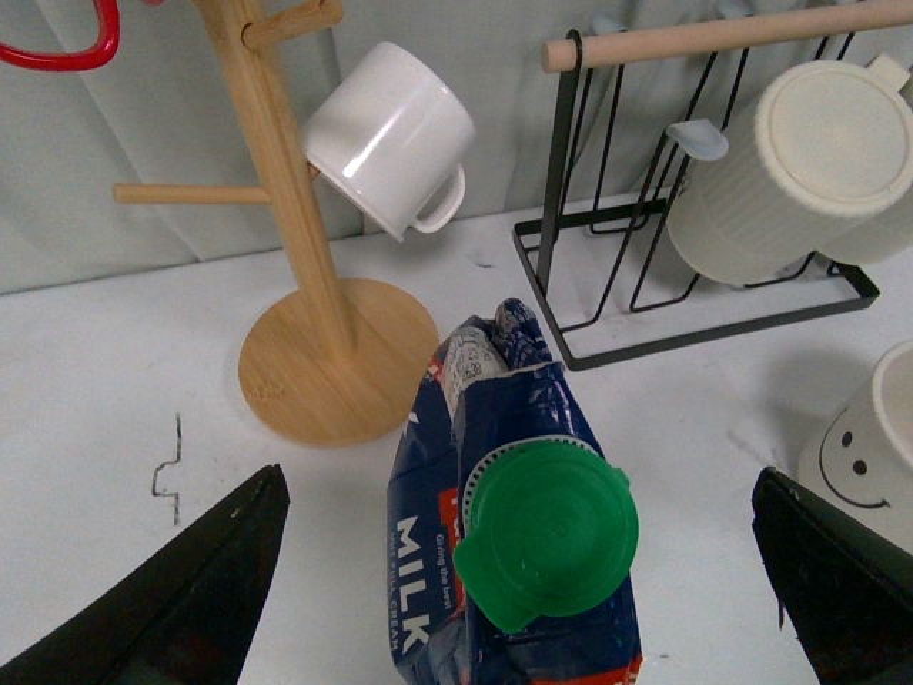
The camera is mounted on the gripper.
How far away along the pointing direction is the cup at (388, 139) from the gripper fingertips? ~18.6 centimeters
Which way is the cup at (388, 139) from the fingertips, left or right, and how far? left by 3.8 centimeters
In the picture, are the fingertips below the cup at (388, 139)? yes
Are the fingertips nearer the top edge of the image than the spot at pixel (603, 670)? yes
